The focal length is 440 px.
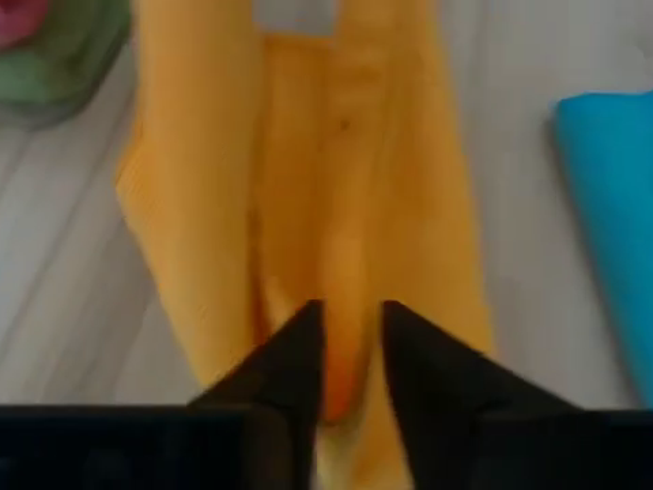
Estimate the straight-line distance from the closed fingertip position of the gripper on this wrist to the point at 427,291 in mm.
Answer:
48

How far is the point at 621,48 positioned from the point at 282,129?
0.545ft

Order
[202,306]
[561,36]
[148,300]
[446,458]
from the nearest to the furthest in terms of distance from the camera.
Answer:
[446,458], [202,306], [148,300], [561,36]

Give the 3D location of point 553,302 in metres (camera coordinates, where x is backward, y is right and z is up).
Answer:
(-0.166, 0.085, -0.022)

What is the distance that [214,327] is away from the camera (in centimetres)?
13.1

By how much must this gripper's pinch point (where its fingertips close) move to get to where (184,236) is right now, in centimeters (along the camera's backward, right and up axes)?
(-2.0, -5.1, 2.3)

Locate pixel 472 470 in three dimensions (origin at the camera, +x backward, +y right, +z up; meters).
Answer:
(-0.060, 0.020, -0.031)

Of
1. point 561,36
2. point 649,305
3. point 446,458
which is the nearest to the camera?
point 446,458

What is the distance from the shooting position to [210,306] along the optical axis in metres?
0.131

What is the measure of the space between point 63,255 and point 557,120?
0.219m

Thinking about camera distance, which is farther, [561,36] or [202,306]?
[561,36]

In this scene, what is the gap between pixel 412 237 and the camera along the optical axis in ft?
0.507

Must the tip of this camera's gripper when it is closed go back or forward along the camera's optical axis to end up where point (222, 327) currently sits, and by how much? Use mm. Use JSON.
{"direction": "forward", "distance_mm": 22}

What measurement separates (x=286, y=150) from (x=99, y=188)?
3.54 inches

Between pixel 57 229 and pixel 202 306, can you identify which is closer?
pixel 202 306

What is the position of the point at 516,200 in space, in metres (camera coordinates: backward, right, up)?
(-0.182, 0.078, 0.018)

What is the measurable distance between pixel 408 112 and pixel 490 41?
8.1 centimetres

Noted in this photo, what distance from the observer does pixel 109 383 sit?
16.4 cm

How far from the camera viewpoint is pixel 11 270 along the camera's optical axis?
184mm

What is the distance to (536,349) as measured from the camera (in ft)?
0.524

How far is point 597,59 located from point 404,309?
18.5 cm

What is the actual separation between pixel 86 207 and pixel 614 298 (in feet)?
0.711

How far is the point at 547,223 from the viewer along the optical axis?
178 mm

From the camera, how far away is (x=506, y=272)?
17.1 cm

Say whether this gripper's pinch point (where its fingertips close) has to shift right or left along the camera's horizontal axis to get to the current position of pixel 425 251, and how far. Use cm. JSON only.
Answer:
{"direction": "right", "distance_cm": 2.6}

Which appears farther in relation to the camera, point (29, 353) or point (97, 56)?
point (97, 56)

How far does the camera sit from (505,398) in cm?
6.1
